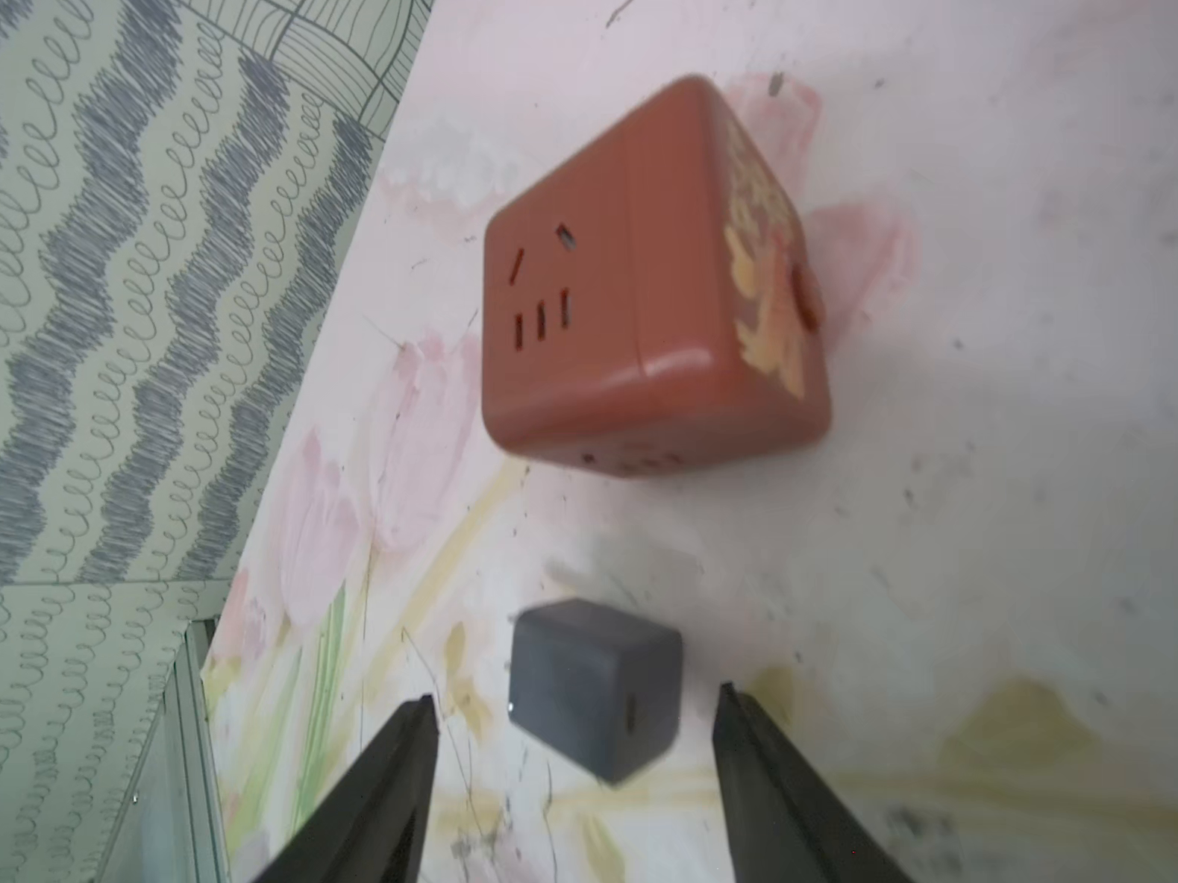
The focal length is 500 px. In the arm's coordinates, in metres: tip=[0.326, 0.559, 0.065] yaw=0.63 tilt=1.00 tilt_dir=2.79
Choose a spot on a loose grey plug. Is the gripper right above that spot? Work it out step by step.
Loose grey plug: pixel (595, 690)
Where the gripper would land: (628, 711)
Offset right in the picture ≈ -0.006 m
Offset up in the picture ≈ 0.004 m
Picture right, in the arm's axes = (cos(yaw), sin(yaw)) = (cos(0.63), sin(0.63)) = (0.808, 0.589)
Picture up, in the arm's axes = (-sin(yaw), cos(yaw)) = (-0.589, 0.808)
Move = offset right · picture right + offset up · picture up = -0.006 · (0.808, 0.589) + 0.004 · (-0.589, 0.808) = (-0.007, 0.000) m
New position = tip + move = (0.326, 0.559) + (-0.007, 0.000) = (0.319, 0.559) m
Length of the move = √((-0.007)² + 0.000²) = 0.007 m
Lined up (within 0.02 m)? 0.007 < 0.02, so yes
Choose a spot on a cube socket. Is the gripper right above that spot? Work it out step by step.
Cube socket: pixel (651, 277)
Where the gripper would land: (628, 711)
Offset right in the picture ≈ 0.032 m
Offset up in the picture ≈ 0.068 m
Picture right, in the arm's axes = (cos(yaw), sin(yaw)) = (cos(0.63), sin(0.63)) = (0.808, 0.589)
Picture up, in the arm's axes = (-sin(yaw), cos(yaw)) = (-0.589, 0.808)
Move = offset right · picture right + offset up · picture up = 0.032 · (0.808, 0.589) + 0.068 · (-0.589, 0.808) = (-0.014, 0.074) m
New position = tip + move = (0.326, 0.559) + (-0.014, 0.074) = (0.312, 0.633) m
Length of the move = √((-0.014)² + 0.074²) = 0.075 m
Lined up (within 0.02 m)? 0.075 ≥ 0.02, so no
